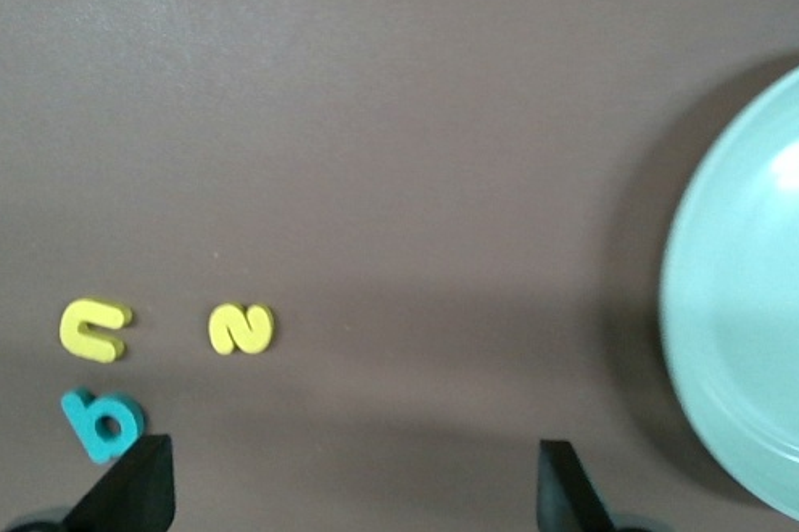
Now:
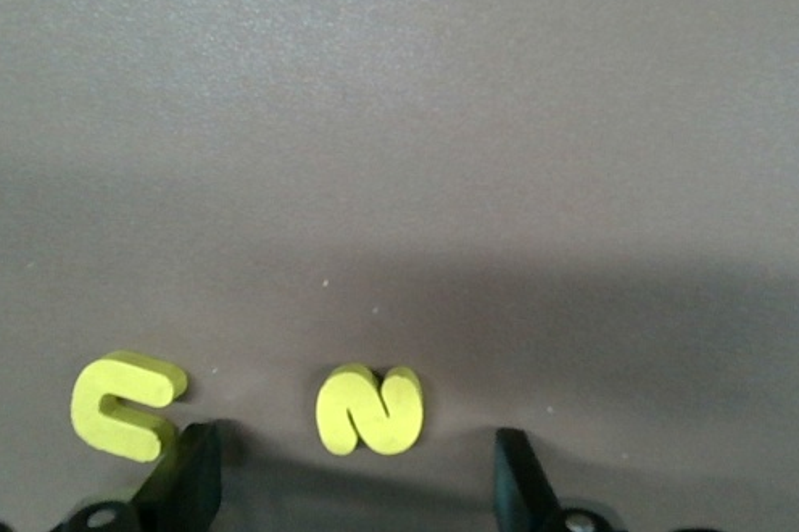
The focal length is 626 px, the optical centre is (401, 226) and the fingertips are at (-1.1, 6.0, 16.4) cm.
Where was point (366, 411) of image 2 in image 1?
[238, 327]
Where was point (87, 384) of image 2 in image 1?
[70, 315]
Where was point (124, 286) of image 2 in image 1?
[92, 257]
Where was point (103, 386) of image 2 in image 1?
[80, 316]
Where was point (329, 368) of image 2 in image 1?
[216, 303]
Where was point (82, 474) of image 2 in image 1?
[64, 374]
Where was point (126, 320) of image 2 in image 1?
[94, 277]
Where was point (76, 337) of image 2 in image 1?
[62, 288]
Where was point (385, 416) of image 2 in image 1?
[249, 330]
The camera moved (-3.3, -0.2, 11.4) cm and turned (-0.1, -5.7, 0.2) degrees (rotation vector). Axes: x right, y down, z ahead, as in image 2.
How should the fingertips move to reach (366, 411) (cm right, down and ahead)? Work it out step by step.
Same point in image 1: (238, 327)
Lens distortion: small
Corrected for the turn = (238, 327) rotated by (0.1, 5.7, -0.2) degrees = (303, 324)
Parallax in y = 324 − 411 = -87 px
Pixels from centre = 324 − 226 = 98 px
Depth = (focal length × move down − pixels from centre × move ahead) / parallax = (626 × (-0.2) − 98 × 11.4) / (-87) = (-125.2 − 1117.2) / (-87) = -1242.4 / (-87) = 14.3 cm
Right of the camera = (x − centre x) × depth / focal length = (366 − 401) × 14.3 / 626 = -0.8 cm
Down from the camera = (y − centre y) × depth / focal length = (411 − 226) × 14.3 / 626 = 4.2 cm
From the fingertips = (right, down, depth) − fingertips = (-0.8, 4.2, 14.3) − (-1.1, 6.0, 16.4) = (0.3, -1.8, -2.1) cm
Is that point where the fingertips would close? no
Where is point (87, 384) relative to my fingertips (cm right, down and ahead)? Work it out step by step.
Same point in image 1: (70, 315)
Lens distortion: small
Corrected for the turn = (70, 315) rotated by (0.1, 5.7, -0.2) degrees = (146, 311)
Parallax in y = 311 − 384 = -73 px
Pixels from centre = 311 − 226 = 85 px
Depth = (focal length × move down − pixels from centre × move ahead) / parallax = (626 × (-0.2) − 85 × 11.4) / (-73) = (-125.2 − 969) / (-73) = -1094.2 / (-73) = 15.0 cm
Right of the camera = (x − centre x) × depth / focal length = (87 − 401) × 15.0 / 626 = -7.5 cm
Down from the camera = (y − centre y) × depth / focal length = (384 − 226) × 15.0 / 626 = 3.8 cm
From the fingertips = (right, down, depth) − fingertips = (-7.5, 3.8, 15.0) − (-1.1, 6.0, 16.4) = (-6.4, -2.2, -1.4) cm
Is that point where the fingertips would close? no
